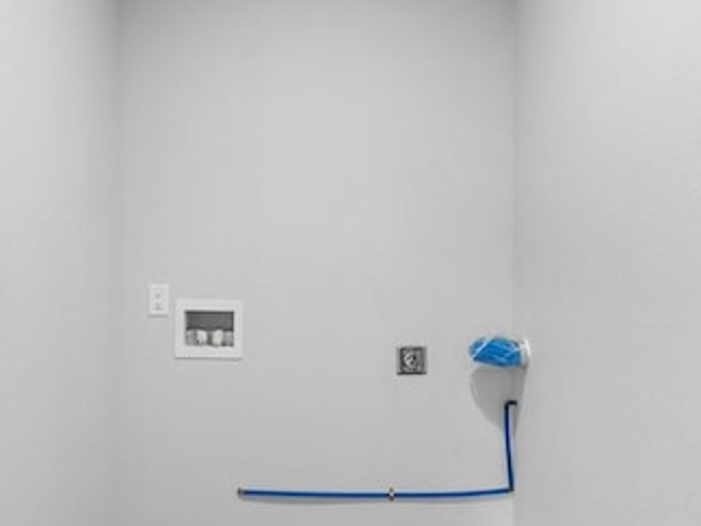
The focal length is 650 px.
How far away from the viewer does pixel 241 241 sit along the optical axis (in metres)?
2.50

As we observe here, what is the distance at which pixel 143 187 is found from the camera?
2490mm

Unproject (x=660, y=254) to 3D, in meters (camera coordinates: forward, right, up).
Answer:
(1.44, 0.67, 0.02)

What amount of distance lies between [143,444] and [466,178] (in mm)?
1617

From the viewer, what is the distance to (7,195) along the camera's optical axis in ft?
5.21

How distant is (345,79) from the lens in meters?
2.52

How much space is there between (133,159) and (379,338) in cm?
118

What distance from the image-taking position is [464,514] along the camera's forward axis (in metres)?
2.52

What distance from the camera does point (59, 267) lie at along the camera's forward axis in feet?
6.29

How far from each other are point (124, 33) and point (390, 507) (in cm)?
210

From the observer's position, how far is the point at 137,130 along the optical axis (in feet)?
8.16

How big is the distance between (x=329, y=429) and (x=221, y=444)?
1.39 feet

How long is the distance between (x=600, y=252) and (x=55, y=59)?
1633 mm

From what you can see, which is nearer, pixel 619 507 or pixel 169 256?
pixel 619 507

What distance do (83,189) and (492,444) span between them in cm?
176

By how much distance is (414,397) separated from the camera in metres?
2.52

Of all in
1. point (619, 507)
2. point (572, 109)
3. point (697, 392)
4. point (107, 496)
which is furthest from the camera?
point (107, 496)

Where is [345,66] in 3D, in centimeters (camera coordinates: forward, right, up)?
(253, -3, 75)

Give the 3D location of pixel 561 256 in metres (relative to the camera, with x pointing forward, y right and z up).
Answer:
(2.04, 0.65, 0.02)

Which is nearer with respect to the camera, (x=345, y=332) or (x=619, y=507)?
(x=619, y=507)

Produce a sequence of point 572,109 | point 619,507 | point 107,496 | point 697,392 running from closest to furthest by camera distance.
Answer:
point 697,392
point 619,507
point 572,109
point 107,496

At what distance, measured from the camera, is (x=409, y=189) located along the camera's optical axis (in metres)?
2.54

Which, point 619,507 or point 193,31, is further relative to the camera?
point 193,31
